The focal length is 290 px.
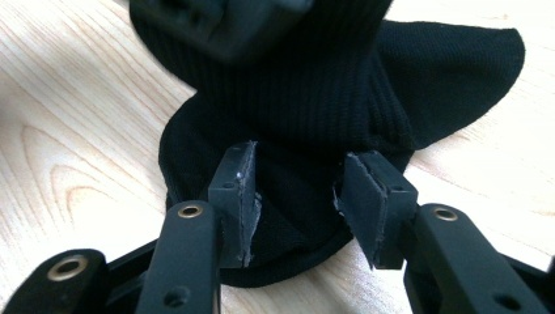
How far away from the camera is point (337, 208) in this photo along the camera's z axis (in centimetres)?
9.4

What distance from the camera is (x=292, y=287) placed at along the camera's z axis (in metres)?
0.095

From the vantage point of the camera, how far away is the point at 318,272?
0.099m

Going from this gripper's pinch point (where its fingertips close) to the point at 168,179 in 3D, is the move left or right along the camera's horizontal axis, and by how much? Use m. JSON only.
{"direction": "left", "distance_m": 0.049}

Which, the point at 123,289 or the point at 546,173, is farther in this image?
the point at 546,173

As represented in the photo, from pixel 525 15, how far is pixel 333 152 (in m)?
0.167

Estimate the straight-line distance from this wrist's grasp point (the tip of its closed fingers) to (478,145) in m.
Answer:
0.080

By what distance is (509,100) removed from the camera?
0.134m

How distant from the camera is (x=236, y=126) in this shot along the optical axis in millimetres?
107

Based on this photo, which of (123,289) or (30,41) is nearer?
(123,289)

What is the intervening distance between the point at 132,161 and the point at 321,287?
0.092m

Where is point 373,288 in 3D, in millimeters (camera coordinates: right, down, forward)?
(33, 45, 96)

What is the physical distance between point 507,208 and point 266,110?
0.101 meters

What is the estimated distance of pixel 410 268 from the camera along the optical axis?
61mm

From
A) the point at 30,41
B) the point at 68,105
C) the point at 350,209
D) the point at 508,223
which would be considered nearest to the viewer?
the point at 350,209

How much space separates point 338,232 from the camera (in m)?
0.091

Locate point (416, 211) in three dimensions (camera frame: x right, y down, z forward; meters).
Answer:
(0.031, 0.012, 0.063)

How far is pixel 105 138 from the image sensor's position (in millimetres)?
129

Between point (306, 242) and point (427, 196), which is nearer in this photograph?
point (306, 242)

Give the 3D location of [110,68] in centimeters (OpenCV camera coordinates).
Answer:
(-8.8, -4.7, 15.0)

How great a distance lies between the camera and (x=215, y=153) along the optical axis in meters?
0.107

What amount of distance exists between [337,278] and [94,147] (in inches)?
4.56

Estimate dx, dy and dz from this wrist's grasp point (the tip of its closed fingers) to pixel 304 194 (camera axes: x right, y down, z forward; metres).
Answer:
(0.000, 0.006, -0.015)

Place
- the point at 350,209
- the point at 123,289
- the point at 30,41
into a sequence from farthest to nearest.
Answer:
the point at 30,41 > the point at 350,209 > the point at 123,289

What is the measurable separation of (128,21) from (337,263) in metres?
0.176

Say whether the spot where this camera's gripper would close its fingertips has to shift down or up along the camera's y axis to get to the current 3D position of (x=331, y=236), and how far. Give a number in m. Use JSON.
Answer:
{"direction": "down", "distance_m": 0.019}

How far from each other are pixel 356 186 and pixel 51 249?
11.3 cm
